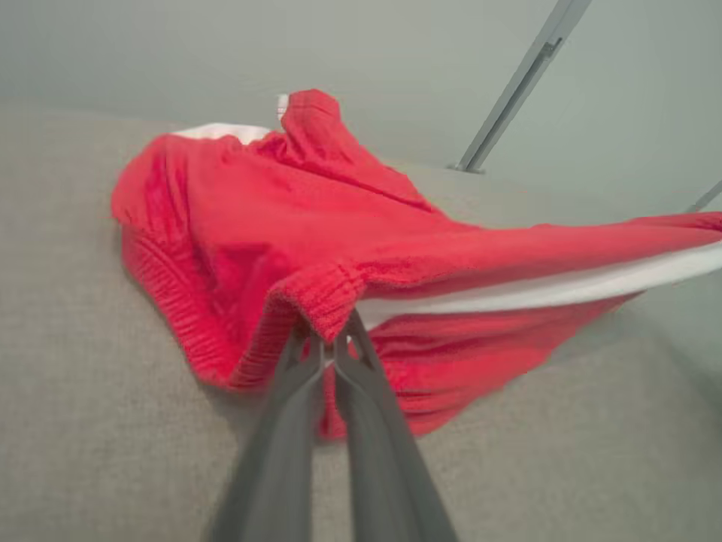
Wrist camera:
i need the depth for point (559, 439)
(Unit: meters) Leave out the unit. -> 0.197
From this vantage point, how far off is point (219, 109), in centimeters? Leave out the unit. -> 58.4
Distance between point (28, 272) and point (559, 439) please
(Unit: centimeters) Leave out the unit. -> 26.6
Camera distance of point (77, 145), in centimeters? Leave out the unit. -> 21.4
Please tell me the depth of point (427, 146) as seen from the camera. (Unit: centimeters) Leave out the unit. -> 77.9
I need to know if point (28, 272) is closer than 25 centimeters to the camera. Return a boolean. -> true
